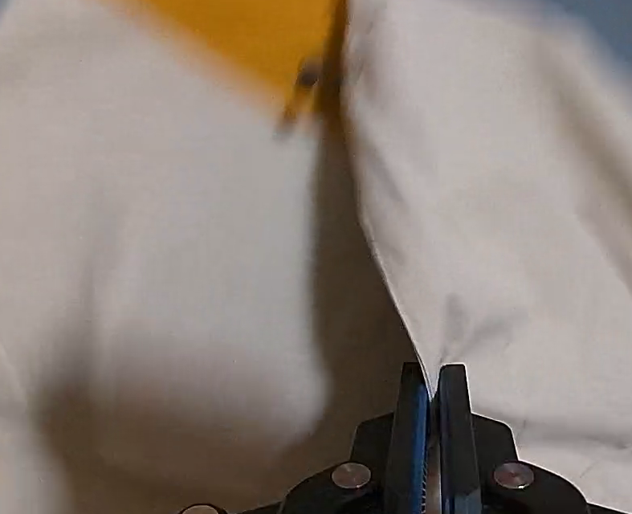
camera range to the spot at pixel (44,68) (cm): 19
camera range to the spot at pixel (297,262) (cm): 21
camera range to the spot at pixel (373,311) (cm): 21
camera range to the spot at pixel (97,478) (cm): 16
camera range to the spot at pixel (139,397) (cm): 17
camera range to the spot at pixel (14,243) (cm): 16
